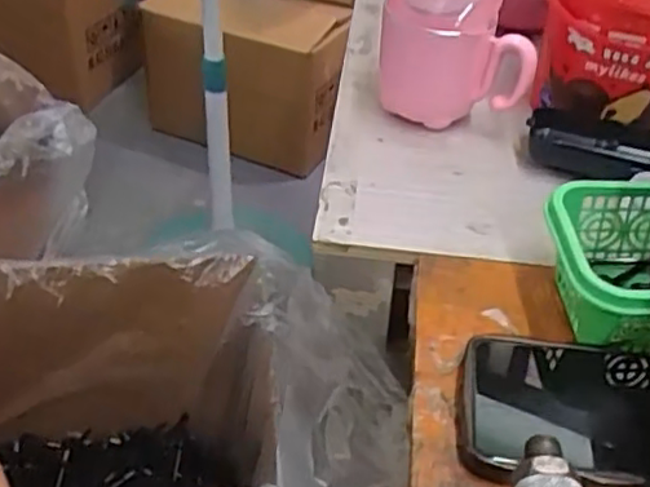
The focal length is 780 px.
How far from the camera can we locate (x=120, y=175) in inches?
67.39

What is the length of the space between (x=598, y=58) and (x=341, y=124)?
0.607 feet

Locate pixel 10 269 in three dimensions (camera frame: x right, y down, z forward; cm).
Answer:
(-32.3, 2.6, 82.5)

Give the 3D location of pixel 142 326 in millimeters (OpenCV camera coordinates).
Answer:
(-202, 91, 884)

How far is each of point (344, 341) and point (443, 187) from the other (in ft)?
1.16

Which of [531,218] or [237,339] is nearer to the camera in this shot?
[531,218]

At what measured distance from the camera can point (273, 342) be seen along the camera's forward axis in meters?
0.75

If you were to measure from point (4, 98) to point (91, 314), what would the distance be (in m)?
0.45

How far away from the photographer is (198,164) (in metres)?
1.85

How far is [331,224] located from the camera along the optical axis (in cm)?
48.5

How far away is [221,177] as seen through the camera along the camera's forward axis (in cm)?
148.4

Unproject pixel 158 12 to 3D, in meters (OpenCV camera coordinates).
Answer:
(-0.366, -0.509, 1.723)

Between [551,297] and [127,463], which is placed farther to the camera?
[127,463]

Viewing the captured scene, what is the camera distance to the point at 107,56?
1898 mm

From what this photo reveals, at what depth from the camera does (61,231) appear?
4.054 feet

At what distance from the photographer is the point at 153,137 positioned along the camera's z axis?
187.8 cm

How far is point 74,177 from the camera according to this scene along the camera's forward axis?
3.781ft

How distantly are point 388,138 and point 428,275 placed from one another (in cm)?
14.9

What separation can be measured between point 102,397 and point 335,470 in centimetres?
47.4

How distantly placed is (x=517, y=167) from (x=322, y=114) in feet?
3.66

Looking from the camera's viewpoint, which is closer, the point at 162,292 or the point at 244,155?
the point at 162,292

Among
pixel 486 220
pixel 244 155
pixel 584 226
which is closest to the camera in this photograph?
pixel 584 226

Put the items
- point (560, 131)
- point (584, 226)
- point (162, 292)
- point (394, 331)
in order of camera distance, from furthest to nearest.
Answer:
point (394, 331) → point (162, 292) → point (560, 131) → point (584, 226)
